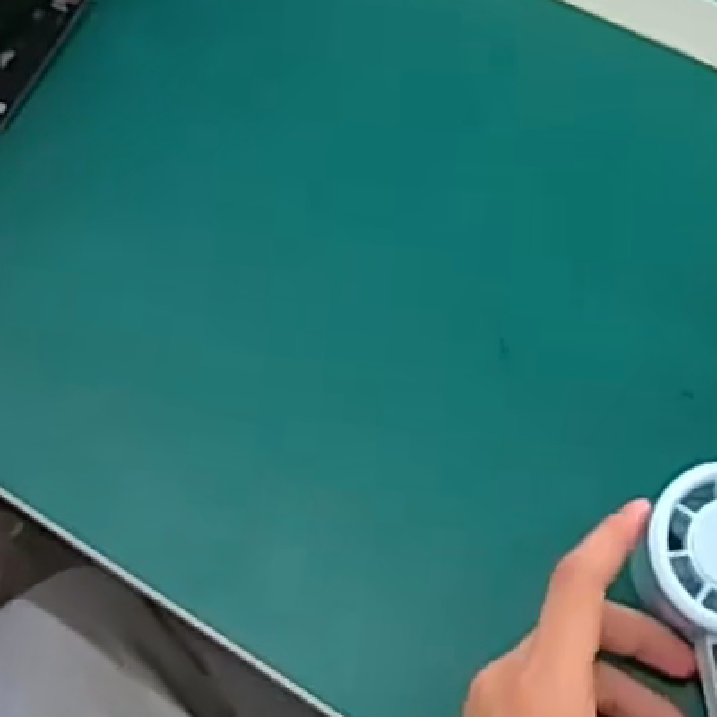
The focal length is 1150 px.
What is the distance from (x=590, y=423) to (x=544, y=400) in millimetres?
23

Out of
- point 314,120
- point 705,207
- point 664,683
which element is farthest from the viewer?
point 314,120

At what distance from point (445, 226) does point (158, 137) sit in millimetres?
151

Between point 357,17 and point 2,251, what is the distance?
0.720ft

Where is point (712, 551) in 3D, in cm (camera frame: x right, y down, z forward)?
(12.4, 6.6, 40.8)

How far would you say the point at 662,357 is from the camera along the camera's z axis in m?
0.506

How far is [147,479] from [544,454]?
16.8 cm

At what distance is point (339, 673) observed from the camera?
1.545 feet

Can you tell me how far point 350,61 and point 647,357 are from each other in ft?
0.730

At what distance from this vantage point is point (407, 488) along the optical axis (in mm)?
506

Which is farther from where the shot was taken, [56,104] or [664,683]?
[56,104]

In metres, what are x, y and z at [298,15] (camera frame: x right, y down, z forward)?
(-0.033, -0.185, 0.603)

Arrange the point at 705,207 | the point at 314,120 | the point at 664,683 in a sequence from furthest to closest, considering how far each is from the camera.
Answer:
the point at 314,120 > the point at 705,207 > the point at 664,683

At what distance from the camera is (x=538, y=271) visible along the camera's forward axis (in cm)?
53.4

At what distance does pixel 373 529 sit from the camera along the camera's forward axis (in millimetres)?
501

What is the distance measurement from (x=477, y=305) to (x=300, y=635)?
0.528 feet

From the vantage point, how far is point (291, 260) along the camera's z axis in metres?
0.549

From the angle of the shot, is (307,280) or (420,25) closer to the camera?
(307,280)

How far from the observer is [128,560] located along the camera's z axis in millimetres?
487

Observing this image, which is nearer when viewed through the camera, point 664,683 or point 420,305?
point 664,683

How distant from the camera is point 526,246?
540mm

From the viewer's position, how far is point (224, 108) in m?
0.582

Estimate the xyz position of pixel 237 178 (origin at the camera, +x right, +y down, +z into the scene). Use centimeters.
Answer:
(-6.0, -9.0, 56.6)
